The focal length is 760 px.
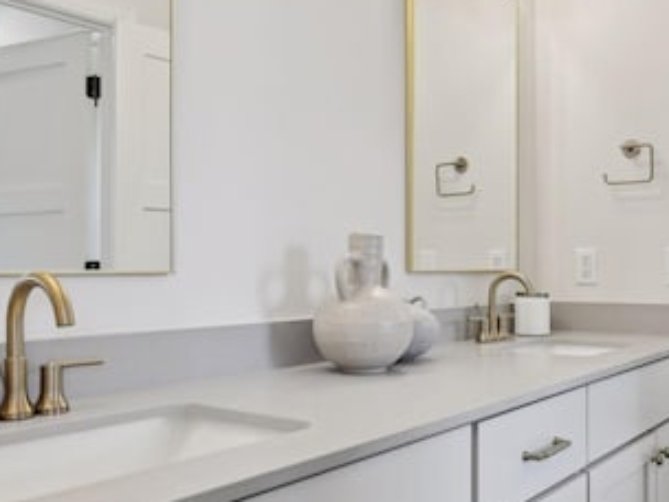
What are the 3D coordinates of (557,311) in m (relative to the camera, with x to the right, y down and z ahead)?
(0.76, 0.20, 2.49)

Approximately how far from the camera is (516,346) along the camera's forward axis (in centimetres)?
205

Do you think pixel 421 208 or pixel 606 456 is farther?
pixel 421 208

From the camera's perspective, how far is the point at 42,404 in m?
1.14

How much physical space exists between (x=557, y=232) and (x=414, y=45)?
0.88 meters

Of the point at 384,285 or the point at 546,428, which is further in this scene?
the point at 384,285

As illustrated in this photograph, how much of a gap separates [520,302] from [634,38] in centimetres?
93

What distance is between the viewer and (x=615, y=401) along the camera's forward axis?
1608 millimetres

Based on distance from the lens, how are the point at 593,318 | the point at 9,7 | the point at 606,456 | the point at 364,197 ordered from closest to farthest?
1. the point at 9,7
2. the point at 606,456
3. the point at 364,197
4. the point at 593,318

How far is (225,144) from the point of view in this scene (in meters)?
1.53

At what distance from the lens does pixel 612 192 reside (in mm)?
2395

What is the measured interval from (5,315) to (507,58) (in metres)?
1.78

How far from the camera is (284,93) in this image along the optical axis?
165cm

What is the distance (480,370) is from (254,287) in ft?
1.62

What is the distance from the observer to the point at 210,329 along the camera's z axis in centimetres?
147

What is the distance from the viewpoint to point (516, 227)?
2450 millimetres

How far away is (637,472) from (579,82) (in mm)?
1339

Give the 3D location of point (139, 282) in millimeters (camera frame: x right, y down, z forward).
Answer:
(-336, 57, 1374)

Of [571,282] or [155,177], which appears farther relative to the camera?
[571,282]

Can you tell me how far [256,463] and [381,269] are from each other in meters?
0.86

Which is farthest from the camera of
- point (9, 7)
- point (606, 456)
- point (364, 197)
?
point (364, 197)

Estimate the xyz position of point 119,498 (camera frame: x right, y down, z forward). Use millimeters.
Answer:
(-193, 226, 712)

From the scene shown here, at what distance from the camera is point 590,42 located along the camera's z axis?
246 cm
